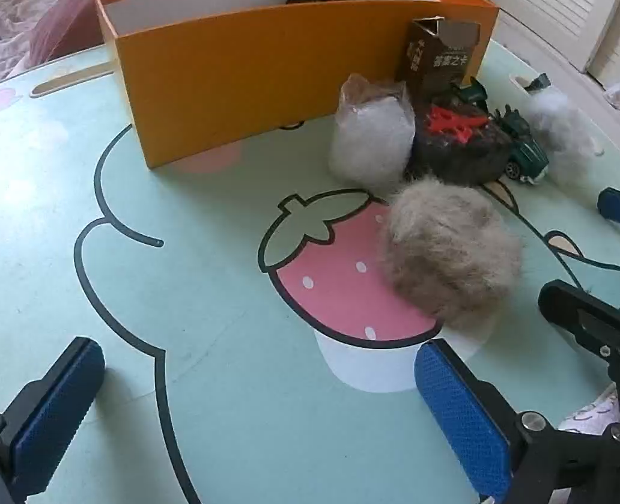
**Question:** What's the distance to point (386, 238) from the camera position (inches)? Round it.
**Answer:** About 5in

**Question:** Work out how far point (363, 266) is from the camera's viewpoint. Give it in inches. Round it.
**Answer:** About 6in

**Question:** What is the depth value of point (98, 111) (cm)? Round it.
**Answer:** About 18cm

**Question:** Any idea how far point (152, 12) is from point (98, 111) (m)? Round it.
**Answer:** About 0.08m

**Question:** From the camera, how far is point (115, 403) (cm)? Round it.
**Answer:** About 10cm

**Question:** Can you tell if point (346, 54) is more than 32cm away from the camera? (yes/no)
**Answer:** No

